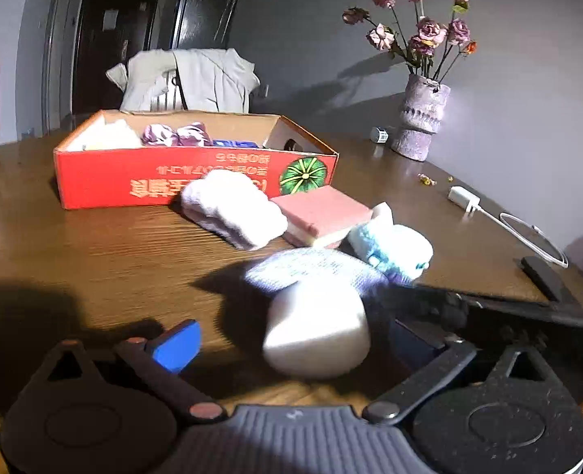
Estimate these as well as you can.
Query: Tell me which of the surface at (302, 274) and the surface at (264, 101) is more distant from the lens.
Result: the surface at (264, 101)
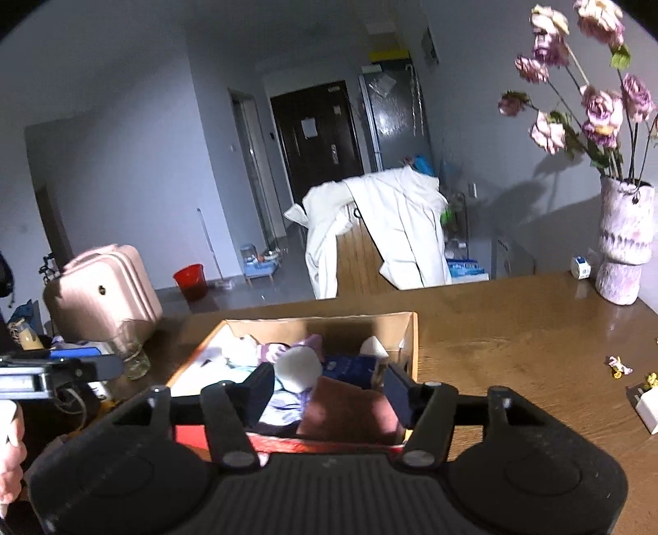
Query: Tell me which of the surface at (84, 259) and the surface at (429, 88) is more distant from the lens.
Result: the surface at (429, 88)
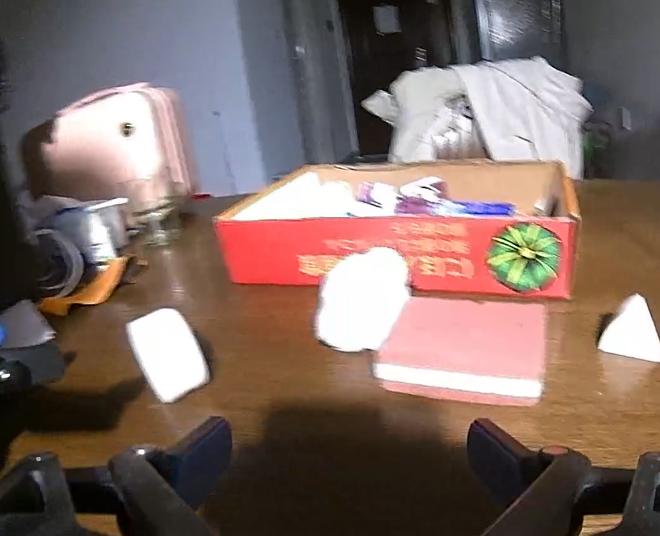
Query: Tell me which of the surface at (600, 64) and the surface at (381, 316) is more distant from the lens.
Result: the surface at (600, 64)
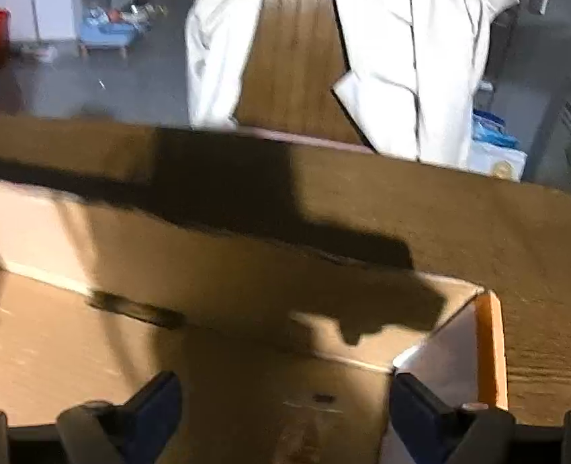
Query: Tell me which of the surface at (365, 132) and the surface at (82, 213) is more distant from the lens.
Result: the surface at (365, 132)
